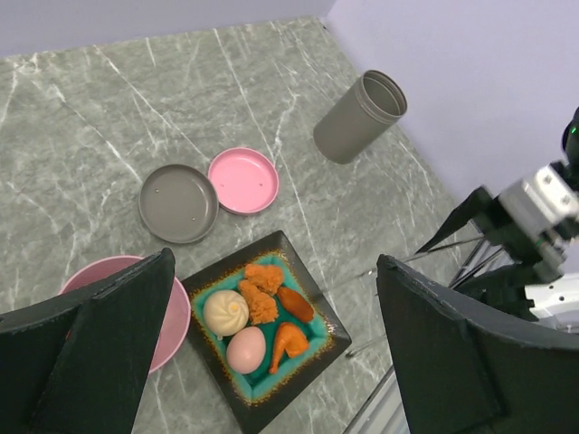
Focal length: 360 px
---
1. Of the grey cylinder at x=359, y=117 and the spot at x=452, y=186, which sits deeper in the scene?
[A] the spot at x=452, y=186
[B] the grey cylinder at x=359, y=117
[A]
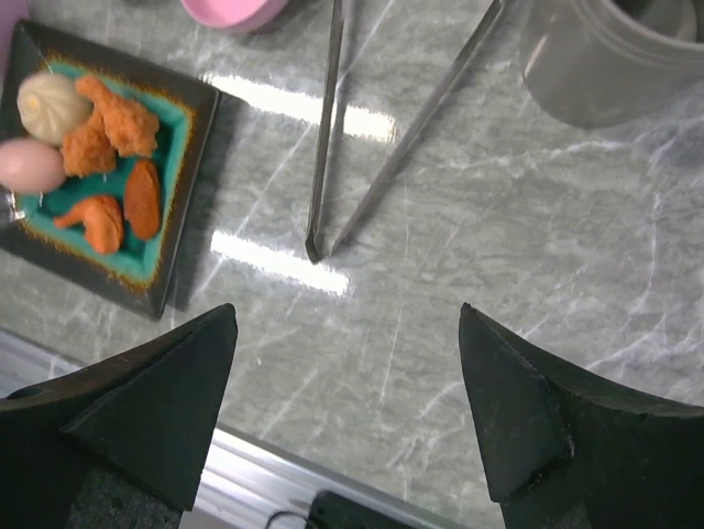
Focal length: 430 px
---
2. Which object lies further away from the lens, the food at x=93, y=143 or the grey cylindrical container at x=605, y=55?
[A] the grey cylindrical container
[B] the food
[B]
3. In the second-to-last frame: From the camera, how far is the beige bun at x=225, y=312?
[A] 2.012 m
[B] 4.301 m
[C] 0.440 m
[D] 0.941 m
[C]
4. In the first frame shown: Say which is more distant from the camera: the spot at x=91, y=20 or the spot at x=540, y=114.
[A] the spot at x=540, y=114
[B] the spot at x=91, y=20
[A]
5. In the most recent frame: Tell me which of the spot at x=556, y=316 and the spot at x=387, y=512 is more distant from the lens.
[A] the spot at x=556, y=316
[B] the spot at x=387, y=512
[B]
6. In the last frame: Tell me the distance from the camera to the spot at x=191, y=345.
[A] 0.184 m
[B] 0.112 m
[B]
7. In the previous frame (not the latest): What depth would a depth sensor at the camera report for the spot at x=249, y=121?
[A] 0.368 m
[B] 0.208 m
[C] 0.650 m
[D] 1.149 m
[C]
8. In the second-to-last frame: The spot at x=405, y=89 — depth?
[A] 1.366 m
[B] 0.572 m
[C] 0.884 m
[C]
